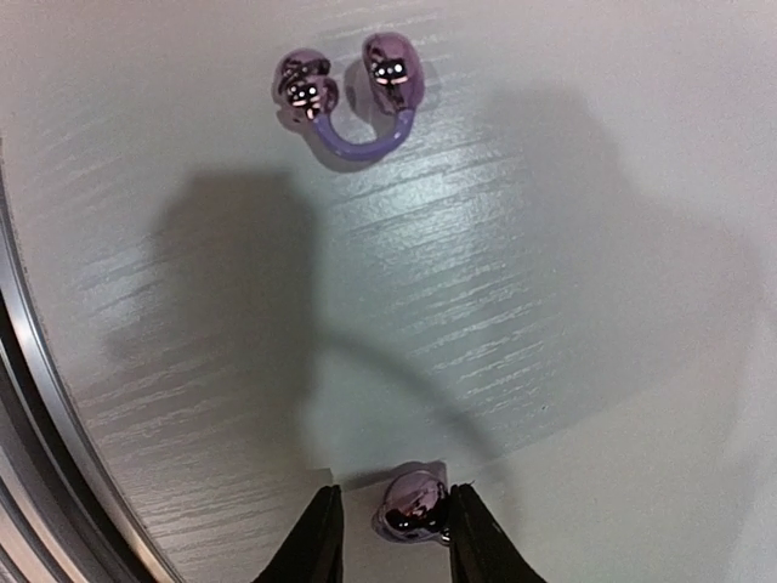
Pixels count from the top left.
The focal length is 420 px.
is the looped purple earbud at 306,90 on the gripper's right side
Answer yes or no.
no
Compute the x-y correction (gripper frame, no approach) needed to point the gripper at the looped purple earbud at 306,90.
Shift 1.8 cm left and 9.2 cm up.
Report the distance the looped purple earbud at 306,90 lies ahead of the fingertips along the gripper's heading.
Close to 2.3 cm.
